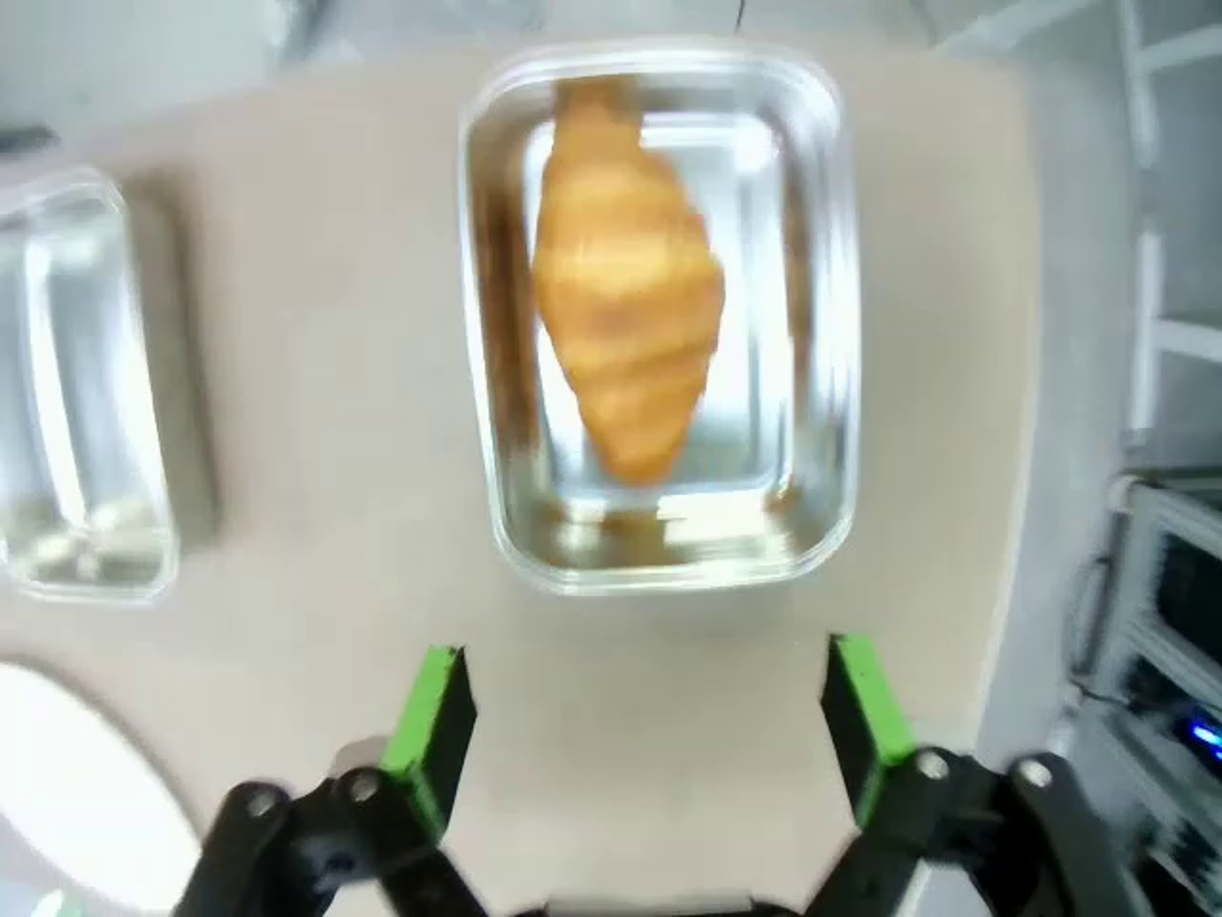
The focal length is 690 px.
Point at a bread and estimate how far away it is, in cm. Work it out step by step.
Position in the image: (627, 304)
Endpoints: (538, 315), (708, 243)
Apparent size = √((708 - 538)² + (315 - 243)²) = 185 px
Real size ≈ 6.5 cm
Distance = focal length · real size / apparent size = 690 · 6.5 / 185 = 24.2 cm
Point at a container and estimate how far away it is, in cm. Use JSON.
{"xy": [657, 545], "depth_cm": 26.8}
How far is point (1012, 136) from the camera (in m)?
0.247
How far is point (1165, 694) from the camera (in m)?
1.121
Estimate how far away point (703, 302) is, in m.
0.234
